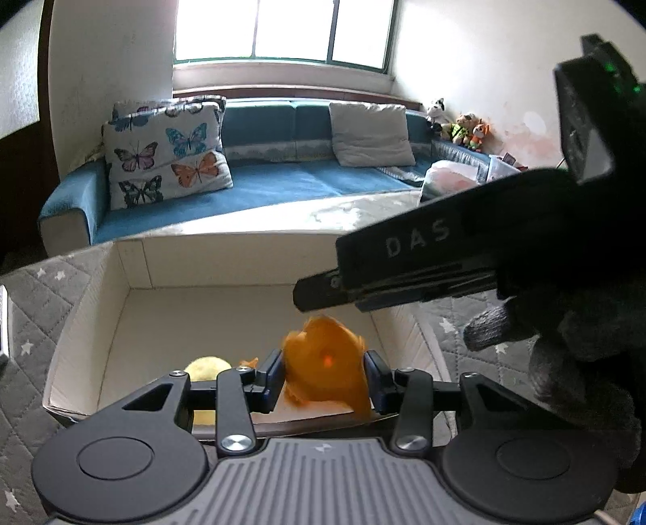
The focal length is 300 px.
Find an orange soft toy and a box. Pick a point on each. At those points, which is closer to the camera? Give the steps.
Orange soft toy: pixel (324, 356), depth ≈ 12.6 cm
Box: pixel (162, 303), depth ≈ 28.4 cm
Comparison: 12.6 < 28.4
Answer: orange soft toy
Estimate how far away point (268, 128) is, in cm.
160.5
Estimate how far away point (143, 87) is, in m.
1.178
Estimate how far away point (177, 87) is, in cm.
167.9
